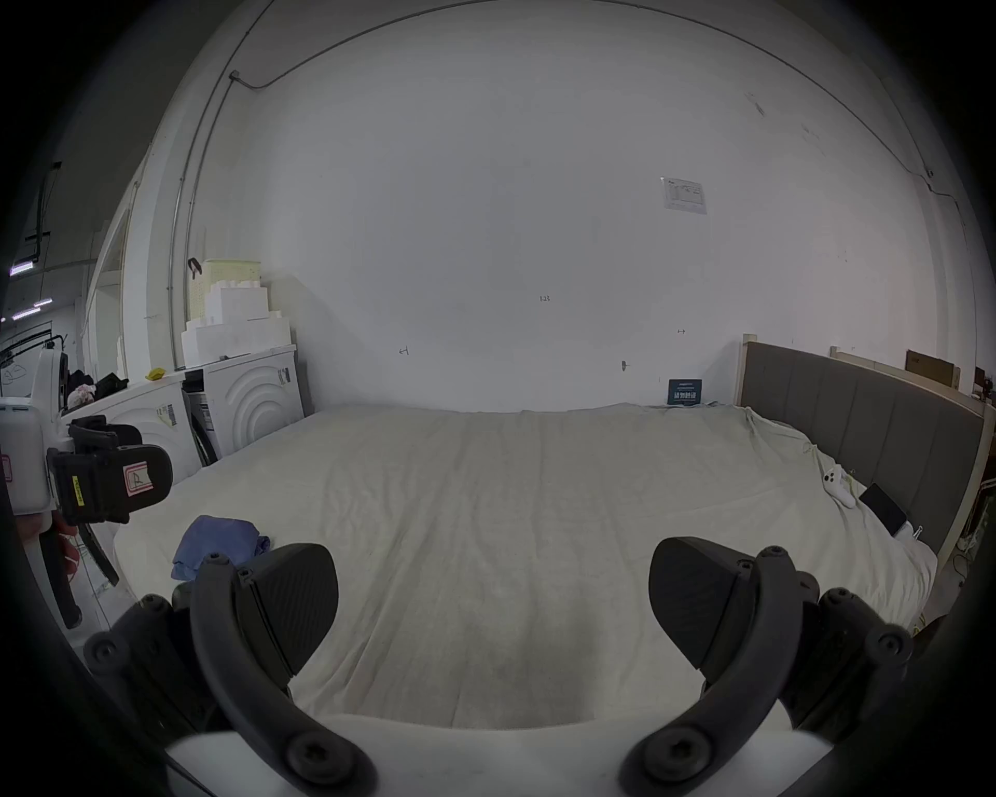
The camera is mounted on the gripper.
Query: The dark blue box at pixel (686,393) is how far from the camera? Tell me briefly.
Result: Maybe 1186mm.
